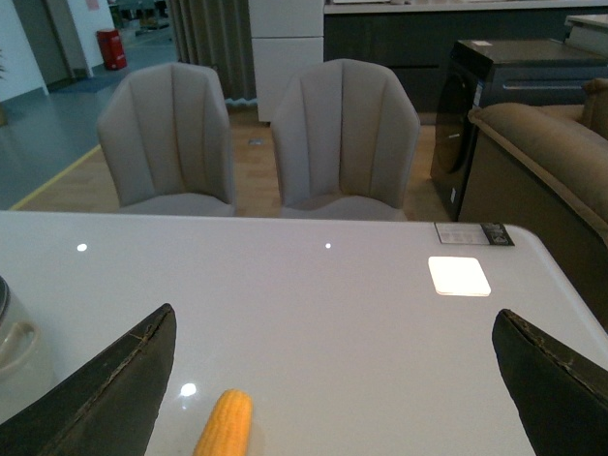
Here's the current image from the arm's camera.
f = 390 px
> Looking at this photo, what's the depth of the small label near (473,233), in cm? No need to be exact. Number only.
77
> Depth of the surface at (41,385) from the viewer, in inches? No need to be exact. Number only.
17
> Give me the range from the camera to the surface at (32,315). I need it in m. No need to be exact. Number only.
0.58
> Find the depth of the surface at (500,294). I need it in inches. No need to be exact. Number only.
25
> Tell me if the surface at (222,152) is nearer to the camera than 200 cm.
Yes
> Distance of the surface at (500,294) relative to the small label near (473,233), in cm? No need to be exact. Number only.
18
